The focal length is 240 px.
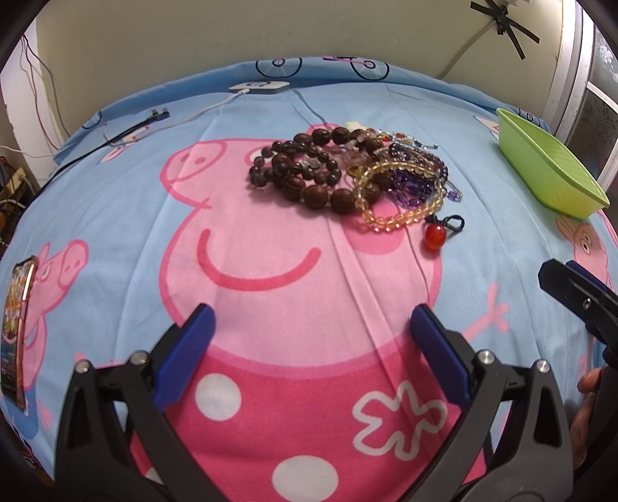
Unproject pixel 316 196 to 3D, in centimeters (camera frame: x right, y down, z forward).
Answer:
(0.3, -3.1, 14.6)

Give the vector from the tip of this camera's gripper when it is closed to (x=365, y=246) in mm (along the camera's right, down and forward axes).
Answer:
(30, -34, 1)

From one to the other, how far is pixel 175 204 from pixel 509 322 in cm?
23.5

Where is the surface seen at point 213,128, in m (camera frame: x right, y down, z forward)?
(-0.112, -0.134, 0.231)

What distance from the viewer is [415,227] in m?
0.14

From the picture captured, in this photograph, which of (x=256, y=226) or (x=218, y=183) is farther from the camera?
(x=218, y=183)

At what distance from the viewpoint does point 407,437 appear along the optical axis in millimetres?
71

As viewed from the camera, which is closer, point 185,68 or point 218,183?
point 218,183

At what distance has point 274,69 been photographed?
1.053ft

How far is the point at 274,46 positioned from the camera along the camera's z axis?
0.30 meters

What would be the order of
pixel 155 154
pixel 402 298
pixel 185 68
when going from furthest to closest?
pixel 185 68
pixel 155 154
pixel 402 298

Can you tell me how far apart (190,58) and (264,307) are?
0.46m

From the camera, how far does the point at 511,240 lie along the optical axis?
0.14 m

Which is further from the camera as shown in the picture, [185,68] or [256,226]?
[185,68]

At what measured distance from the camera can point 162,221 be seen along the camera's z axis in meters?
0.14

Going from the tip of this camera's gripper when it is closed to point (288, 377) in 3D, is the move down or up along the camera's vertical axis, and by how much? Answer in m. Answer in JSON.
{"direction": "down", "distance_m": 0.021}

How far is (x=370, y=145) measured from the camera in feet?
0.57

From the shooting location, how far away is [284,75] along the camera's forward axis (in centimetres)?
33.0

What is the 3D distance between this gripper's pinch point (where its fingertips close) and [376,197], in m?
0.08

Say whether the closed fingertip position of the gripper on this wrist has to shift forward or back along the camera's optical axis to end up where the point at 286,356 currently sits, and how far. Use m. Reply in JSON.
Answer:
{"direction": "back", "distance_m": 0.034}

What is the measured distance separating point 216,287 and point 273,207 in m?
0.06

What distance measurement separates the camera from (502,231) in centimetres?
14.1

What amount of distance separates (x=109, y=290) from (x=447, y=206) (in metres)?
0.24

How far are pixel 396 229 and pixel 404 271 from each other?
1.20 inches

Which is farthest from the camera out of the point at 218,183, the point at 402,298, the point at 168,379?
the point at 218,183

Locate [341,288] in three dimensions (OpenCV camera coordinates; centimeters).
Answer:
(1.4, 2.1, 11.6)

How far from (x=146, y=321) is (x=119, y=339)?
0.02 meters
